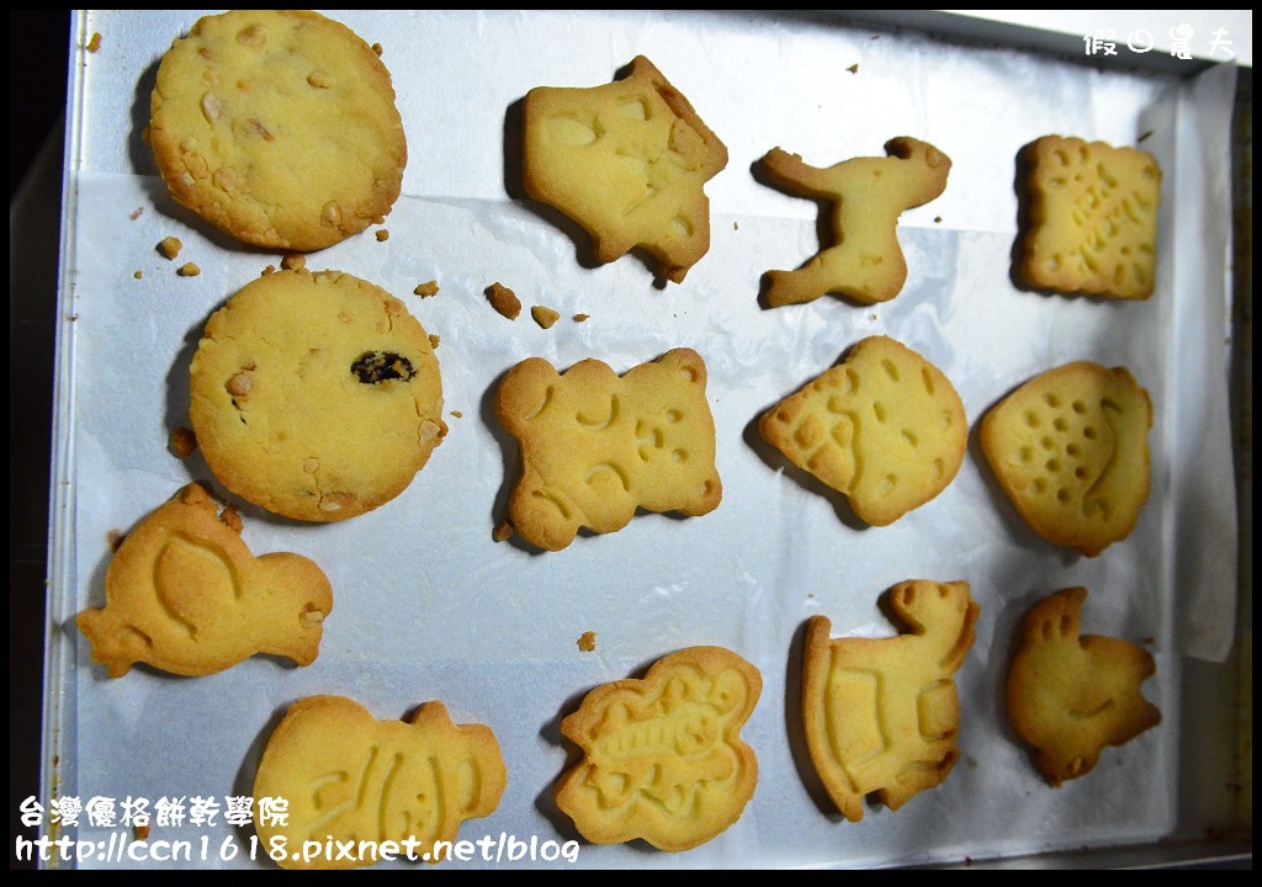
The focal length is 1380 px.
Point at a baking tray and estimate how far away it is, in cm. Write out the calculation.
Pixel: (749, 355)
Edges: (61, 444), (1218, 408)
Apparent size = sqrt((1218 - 61)^2 + (444 - 408)^2) = 1158 px
Actual size: about 32.1 cm
Depth = focal length * actual size / apparent size = 1380 * 32.1 / 1158 = 38.3 cm
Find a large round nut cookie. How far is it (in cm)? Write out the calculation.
Pixel: (316, 397)
Edges: (207, 325), (424, 465)
Apparent size = sqrt((424 - 207)^2 + (465 - 325)^2) = 258 px
Actual size: about 6.5 cm
Depth = focal length * actual size / apparent size = 1380 * 6.5 / 258 = 34.8 cm
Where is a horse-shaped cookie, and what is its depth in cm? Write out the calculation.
Pixel: (887, 697)
Edges: (839, 810), (938, 584)
Apparent size = sqrt((938 - 839)^2 + (810 - 584)^2) = 247 px
Actual size: about 6.9 cm
Depth = focal length * actual size / apparent size = 1380 * 6.9 / 247 = 38.6 cm
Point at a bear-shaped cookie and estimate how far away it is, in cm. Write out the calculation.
Pixel: (609, 445)
Edges: (523, 462), (712, 424)
Apparent size = sqrt((712 - 523)^2 + (462 - 424)^2) = 193 px
Actual size: about 5.1 cm
Depth = focal length * actual size / apparent size = 1380 * 5.1 / 193 = 36.5 cm
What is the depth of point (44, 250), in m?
0.38
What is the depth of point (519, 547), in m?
0.37
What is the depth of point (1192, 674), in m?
0.42
